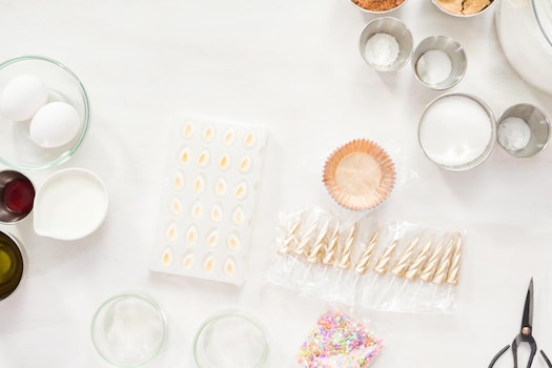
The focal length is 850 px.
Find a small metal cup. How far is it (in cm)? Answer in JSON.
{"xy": [430, 64], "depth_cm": 88.4}
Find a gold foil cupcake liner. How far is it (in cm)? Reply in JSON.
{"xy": [359, 175], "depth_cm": 87.7}
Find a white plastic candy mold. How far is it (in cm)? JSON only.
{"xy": [209, 199], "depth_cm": 88.5}
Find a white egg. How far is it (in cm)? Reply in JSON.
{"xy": [55, 125], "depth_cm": 84.0}
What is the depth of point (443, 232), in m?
0.89
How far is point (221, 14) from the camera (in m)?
0.90
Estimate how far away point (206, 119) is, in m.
0.89
